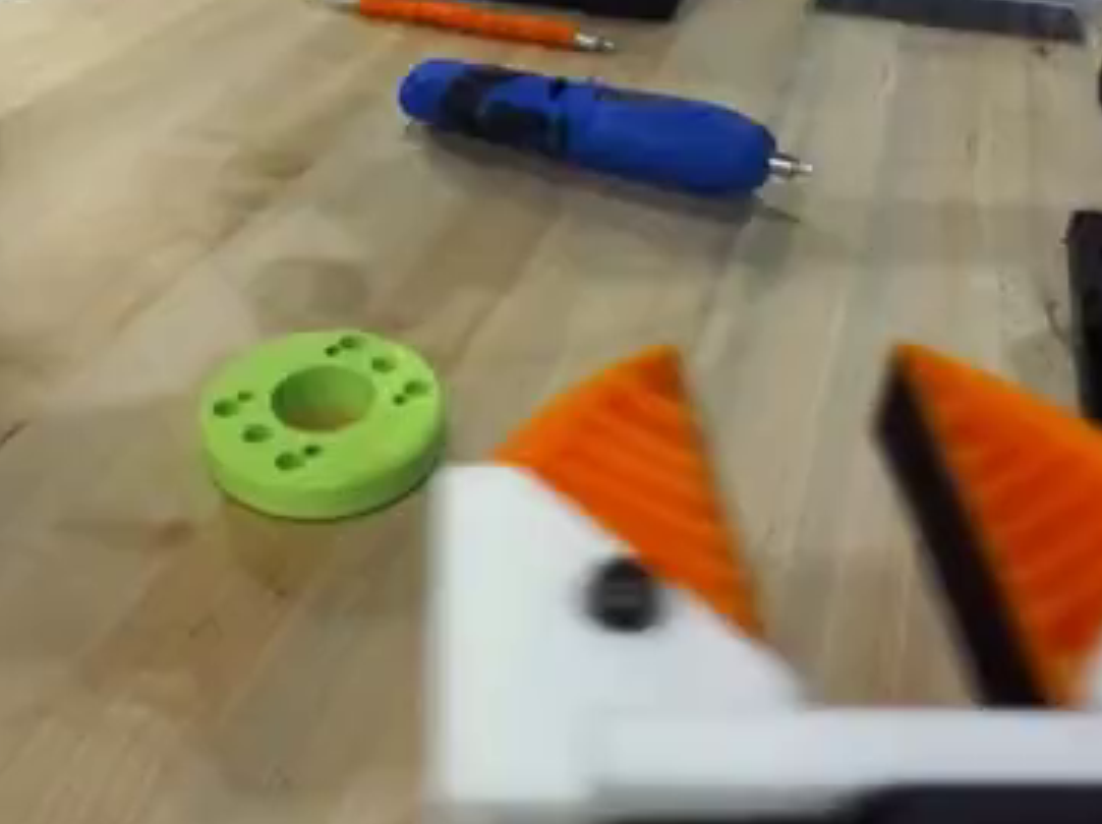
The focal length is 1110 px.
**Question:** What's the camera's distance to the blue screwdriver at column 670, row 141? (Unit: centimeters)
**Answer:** About 55.4 centimeters.

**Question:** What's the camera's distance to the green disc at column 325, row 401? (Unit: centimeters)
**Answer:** About 42.0 centimeters.

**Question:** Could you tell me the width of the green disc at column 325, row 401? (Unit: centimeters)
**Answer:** I'd say 8.5 centimeters.

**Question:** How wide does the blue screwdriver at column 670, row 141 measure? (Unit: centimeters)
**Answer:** The blue screwdriver at column 670, row 141: about 4.0 centimeters.

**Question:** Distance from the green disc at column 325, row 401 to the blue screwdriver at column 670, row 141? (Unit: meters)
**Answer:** Just about 0.233 meters.

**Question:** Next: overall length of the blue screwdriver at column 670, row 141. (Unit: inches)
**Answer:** Around 8.8 inches, longest side.

